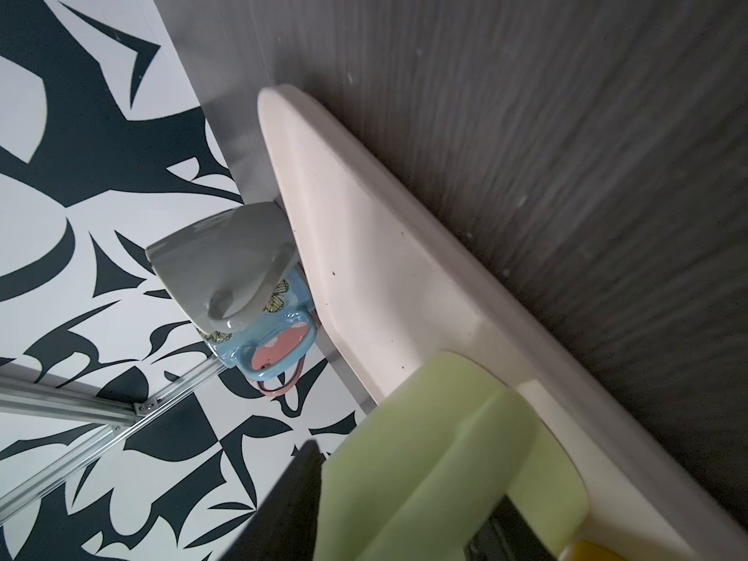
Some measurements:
The TCP must translate sideways to align with the blue butterfly-print mug at (274, 352), by 122 millimeters left.
The planar move that aligns the end effector with the cream plastic tray at (397, 271) is 1 millimeter right and 31 millimeters up.
In the photo, the grey mug at (211, 262) is found to the left of the gripper.
The axial distance from the jaws to the blue butterfly-print mug at (274, 352) is 194 millimeters.
